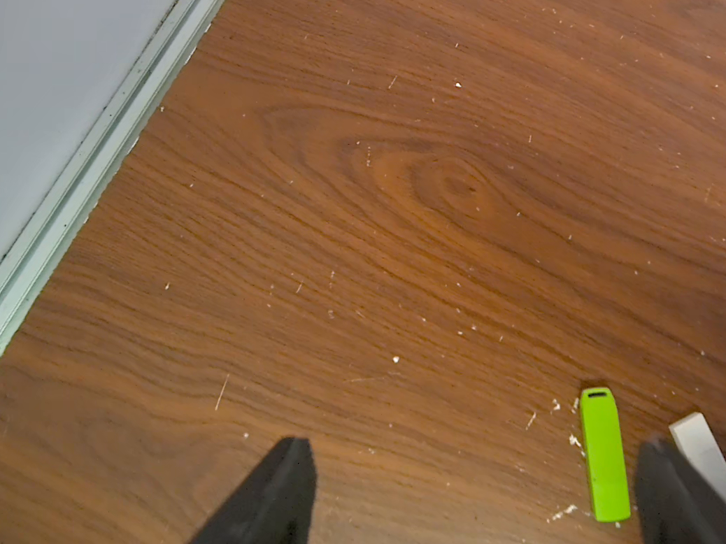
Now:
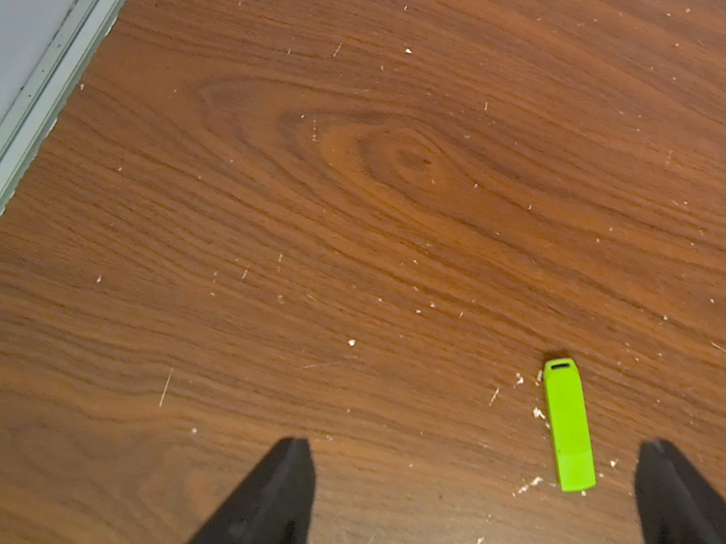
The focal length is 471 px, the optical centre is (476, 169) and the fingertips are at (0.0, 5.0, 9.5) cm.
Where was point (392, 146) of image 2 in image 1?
[439, 173]
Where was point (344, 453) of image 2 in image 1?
[384, 467]
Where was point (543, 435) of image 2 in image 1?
[578, 463]
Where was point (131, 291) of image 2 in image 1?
[195, 299]
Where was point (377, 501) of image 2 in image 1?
[414, 517]
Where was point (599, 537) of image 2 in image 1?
out of view
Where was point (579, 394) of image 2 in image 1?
[615, 423]
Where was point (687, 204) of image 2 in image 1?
[725, 241]
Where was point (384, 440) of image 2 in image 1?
[423, 457]
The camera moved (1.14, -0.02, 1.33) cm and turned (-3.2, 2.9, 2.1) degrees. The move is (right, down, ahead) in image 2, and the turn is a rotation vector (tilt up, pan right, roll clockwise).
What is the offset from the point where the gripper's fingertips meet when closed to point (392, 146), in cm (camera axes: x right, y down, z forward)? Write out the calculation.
Match in image 1: (439, 173)
Lens distortion: small
Without the rotation = (439, 173) rotated by (3.2, -2.9, -2.1) degrees = (415, 148)
Parallax in x = 415 - 392 = 23 px
Pixels from centre = 415 - 476 = -61 px
Depth = (focal length * move right - pixels from centre * move ahead) / parallax = (471 * 1.14 - (-61) * 1.33) / 23 = (536.94 - (-81.13)) / 23 = 618.07 / 23 = 26.9 cm
Right of the camera = (x - centre x) * depth / focal length = (392 - 476) * 26.9 / 471 = -4.8 cm
Down from the camera = (y - centre y) * depth / focal length = (146 - 169) * 26.9 / 471 = -1.3 cm
Offset = (right, down, depth) - fingertips = (-4.8, -1.3, 26.9) - (0.0, 5.0, 9.5) = (-4.8, -6.3, 17.4) cm
If I closed now, would that point be between the fingertips? no
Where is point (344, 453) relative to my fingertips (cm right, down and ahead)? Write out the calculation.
Match in image 1: (384, 467)
Lens distortion: small
Without the rotation = (384, 467) rotated by (3.2, -2.9, -2.1) degrees = (373, 438)
Parallax in x = 373 - 344 = 29 px
Pixels from centre = 373 - 476 = -103 px
Depth = (focal length * move right - pixels from centre * move ahead) / parallax = (471 * 1.14 - (-103) * 1.33) / 29 = (536.94 - (-136.99)) / 29 = 673.93 / 29 = 23.2 cm
Right of the camera ~ -6.5 cm
Down from the camera ~ 13.1 cm
Offset = (right, down, depth) - fingertips = (-6.5, 13.1, 23.2) - (0.0, 5.0, 9.5) = (-6.5, 8.1, 13.7) cm
If I closed now, would that point be between the fingertips? no
